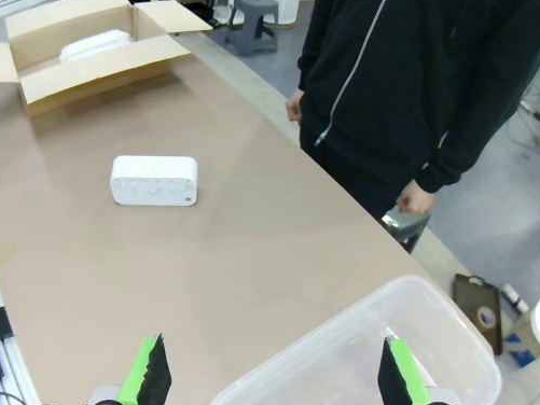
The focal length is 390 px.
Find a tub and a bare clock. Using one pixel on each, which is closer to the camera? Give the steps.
Tub: pixel (424, 322), depth ≈ 48.7 cm
Bare clock: pixel (154, 181), depth ≈ 58.1 cm
Compare the depths: 48.7 < 58.1
Closer: tub
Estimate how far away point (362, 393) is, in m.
0.481
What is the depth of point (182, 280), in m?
0.555
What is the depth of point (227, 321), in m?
0.526
